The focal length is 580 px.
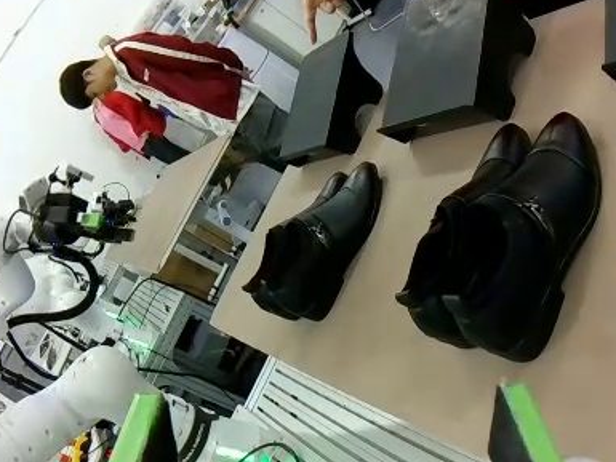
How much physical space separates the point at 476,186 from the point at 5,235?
2.675 ft

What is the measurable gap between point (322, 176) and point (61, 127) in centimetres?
400.6

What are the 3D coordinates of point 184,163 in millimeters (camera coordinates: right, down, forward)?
(-558, -306, 2581)

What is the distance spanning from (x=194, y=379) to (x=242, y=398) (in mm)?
244

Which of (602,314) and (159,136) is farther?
(159,136)

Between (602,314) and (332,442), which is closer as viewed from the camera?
(602,314)

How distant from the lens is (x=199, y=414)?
1.022m

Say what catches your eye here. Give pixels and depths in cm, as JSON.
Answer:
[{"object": "stands", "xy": [455, 42], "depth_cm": 75.0}]

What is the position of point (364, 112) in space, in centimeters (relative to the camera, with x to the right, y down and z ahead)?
(10.8, -23.0, 110.7)

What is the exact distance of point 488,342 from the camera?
477 mm

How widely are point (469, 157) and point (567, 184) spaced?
0.241 meters

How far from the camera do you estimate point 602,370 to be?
42.0cm

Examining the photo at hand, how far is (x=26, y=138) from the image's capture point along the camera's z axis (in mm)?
4322

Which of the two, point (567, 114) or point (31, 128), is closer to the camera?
point (567, 114)

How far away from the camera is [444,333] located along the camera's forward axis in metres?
0.542

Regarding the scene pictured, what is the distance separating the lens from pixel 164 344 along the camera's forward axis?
208.5 cm

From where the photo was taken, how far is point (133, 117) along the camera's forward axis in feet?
14.640

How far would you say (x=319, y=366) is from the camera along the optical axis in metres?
0.785
